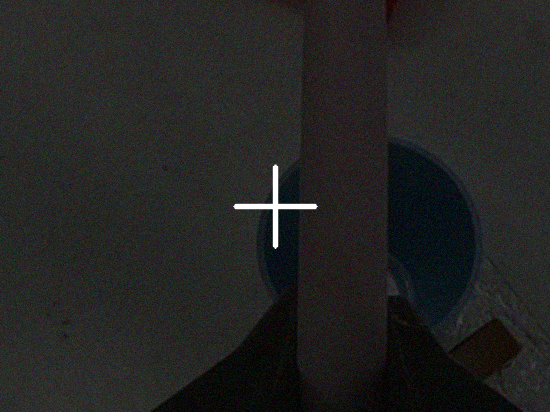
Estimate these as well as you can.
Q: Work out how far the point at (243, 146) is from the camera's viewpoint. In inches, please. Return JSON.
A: {"value_in": 17.8}
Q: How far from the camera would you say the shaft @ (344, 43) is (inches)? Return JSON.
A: {"value_in": 4.3}
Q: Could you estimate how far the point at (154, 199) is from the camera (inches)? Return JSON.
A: {"value_in": 17.6}
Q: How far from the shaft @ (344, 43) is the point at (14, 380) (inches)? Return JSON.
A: {"value_in": 14.5}
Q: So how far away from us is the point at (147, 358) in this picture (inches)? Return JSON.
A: {"value_in": 16.6}
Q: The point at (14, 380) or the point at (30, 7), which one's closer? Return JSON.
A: {"value": "point at (14, 380)"}
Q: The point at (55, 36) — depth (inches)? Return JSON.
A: {"value_in": 19.1}
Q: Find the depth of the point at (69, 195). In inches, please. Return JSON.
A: {"value_in": 17.9}
